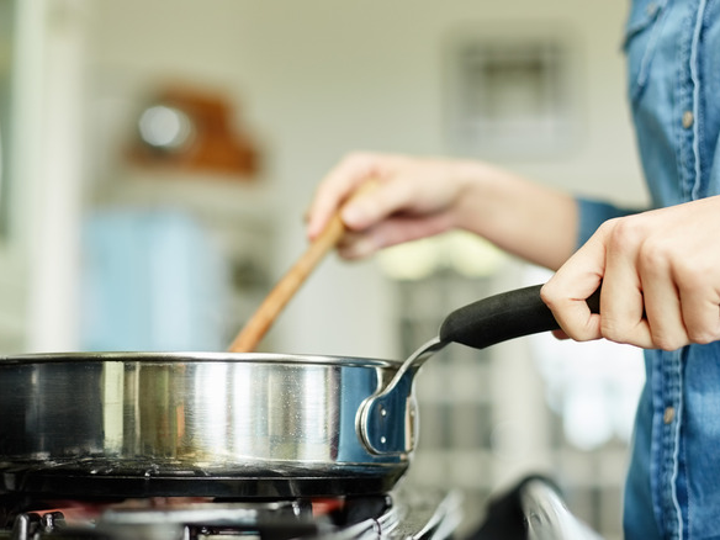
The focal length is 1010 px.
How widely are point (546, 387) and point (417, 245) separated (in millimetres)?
835

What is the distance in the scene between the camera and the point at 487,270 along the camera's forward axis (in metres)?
4.40

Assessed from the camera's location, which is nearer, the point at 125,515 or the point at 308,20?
the point at 125,515

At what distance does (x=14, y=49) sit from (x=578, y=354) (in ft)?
9.99

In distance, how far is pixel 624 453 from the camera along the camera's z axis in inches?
168

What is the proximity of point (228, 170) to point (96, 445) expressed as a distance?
3250mm

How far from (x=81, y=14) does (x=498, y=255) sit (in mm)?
2396

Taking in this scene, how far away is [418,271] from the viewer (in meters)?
4.42

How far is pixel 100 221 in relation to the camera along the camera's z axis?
315cm

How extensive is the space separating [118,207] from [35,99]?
5.39 feet

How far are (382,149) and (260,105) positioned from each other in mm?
567

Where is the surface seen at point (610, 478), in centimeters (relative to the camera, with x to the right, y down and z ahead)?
(105, 88, 423)

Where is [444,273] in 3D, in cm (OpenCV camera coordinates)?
(37, 1, 443)

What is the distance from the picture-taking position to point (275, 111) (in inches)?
173

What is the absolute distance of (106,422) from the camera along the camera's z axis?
55 cm

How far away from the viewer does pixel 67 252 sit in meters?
2.45

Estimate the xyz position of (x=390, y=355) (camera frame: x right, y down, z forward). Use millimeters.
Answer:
(129, 366, 4319)

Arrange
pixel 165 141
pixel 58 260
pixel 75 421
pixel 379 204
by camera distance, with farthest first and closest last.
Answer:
pixel 165 141, pixel 58 260, pixel 379 204, pixel 75 421

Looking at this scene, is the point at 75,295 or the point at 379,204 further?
the point at 75,295

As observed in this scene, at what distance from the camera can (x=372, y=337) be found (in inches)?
171

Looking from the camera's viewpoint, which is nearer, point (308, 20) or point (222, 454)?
point (222, 454)

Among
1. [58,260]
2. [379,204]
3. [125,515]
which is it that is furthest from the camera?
[58,260]

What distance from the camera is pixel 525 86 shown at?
4350 millimetres
